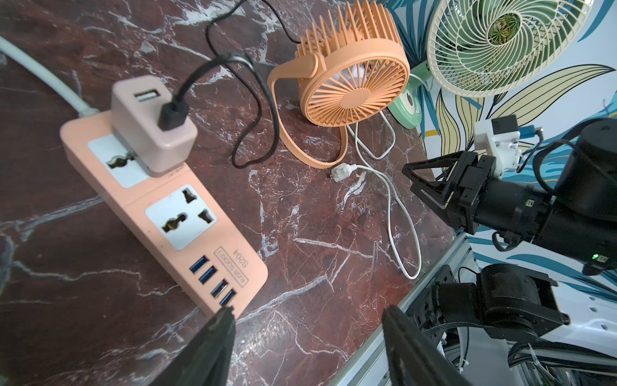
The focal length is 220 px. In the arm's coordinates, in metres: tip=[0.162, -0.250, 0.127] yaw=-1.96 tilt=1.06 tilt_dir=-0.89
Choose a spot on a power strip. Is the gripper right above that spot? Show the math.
Power strip: pixel (168, 209)
Going straight down, the gripper lands at: (213, 304)
Gap right in the picture ≈ -0.051 m
Gap up in the picture ≈ 0.058 m
Picture right, in the arm's axes = (cos(yaw), sin(yaw)) = (cos(-1.96), sin(-1.96)) = (-0.379, -0.925)
Picture up, in the arm's axes = (-sin(yaw), cos(yaw)) = (0.925, -0.379)
Move = gap right × picture right + gap up × picture up = -0.051 × (-0.379, -0.925) + 0.058 × (0.925, -0.379) = (0.073, 0.025) m
Target = tip + move = (0.162, -0.250) + (0.073, 0.025) = (0.235, -0.225) m
Length of the move = √(0.073² + 0.025²) = 0.077 m
Lined up (within 0.02 m)? 0.077 ≥ 0.02, so no
